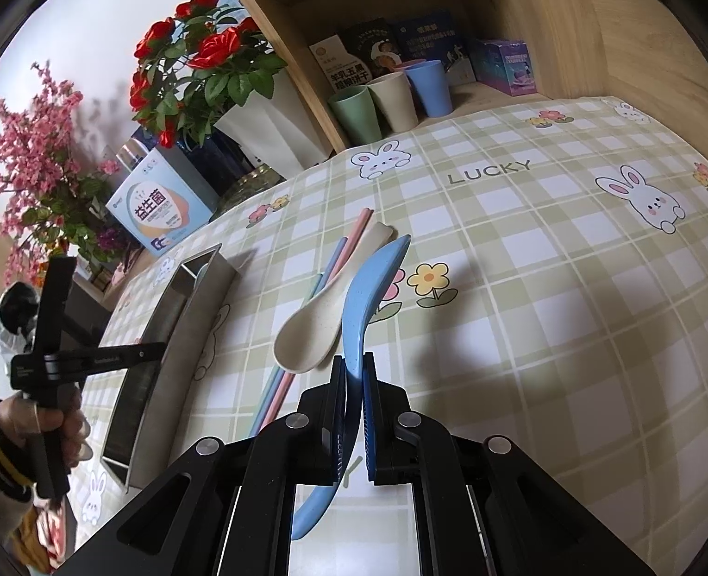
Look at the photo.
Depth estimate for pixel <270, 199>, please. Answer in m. 0.430
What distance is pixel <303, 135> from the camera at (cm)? 43.2
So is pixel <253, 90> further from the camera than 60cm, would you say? no
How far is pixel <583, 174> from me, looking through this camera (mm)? 193
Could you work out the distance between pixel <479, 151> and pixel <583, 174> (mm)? 123
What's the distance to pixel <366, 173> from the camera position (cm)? 34.7
